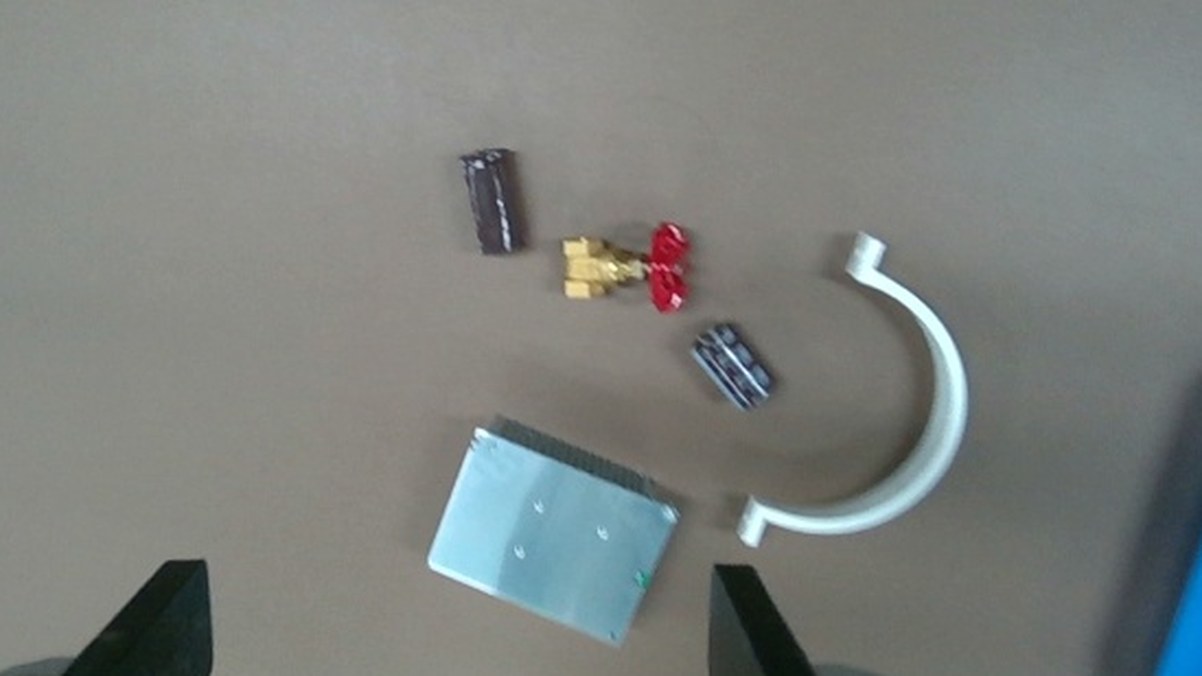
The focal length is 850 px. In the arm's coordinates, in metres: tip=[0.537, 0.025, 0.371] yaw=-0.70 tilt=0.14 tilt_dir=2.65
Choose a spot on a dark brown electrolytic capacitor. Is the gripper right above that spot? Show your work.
Dark brown electrolytic capacitor: at (489, 169)
Spot straight below the gripper: (580, 317)
Error right in the image ~ -0.051 m
Error up in the image ~ 0.092 m
Image right, in the arm's axes = (cos(yaw), sin(yaw)) = (cos(-0.70), sin(-0.70)) = (0.765, -0.644)
Image up, in the arm's axes = (-sin(yaw), cos(yaw)) = (0.644, 0.765)
Move = error right * image right + error up * image up = -0.051 * (0.765, -0.644) + 0.092 * (0.644, 0.765) = (0.020, 0.103) m
Goal = tip + move = (0.537, 0.025) + (0.020, 0.103) = (0.557, 0.128) m
Distance to move = sqrt(0.020**2 + 0.103**2) = 0.105 m
Lined up (within 0.02 m)? 0.105 >= 0.02, so no
